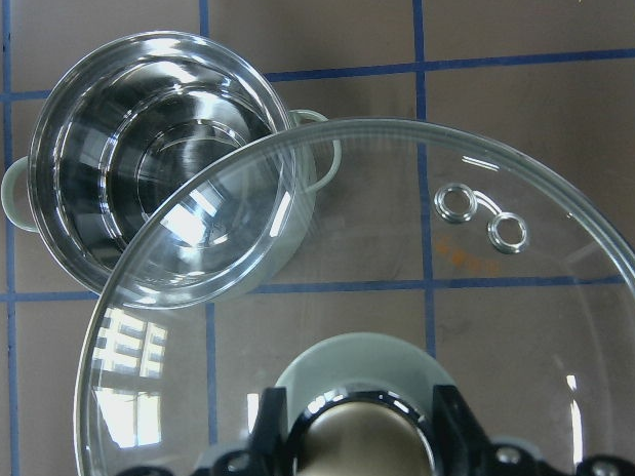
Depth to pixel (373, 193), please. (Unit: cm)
Around 48 centimetres
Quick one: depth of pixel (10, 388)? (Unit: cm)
Around 56 centimetres
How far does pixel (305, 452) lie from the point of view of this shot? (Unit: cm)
Around 13 centimetres
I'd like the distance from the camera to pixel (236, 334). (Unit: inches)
Around 19 inches
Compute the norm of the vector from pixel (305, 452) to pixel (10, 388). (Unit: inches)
Around 22 inches
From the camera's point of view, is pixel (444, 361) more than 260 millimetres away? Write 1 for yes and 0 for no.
1
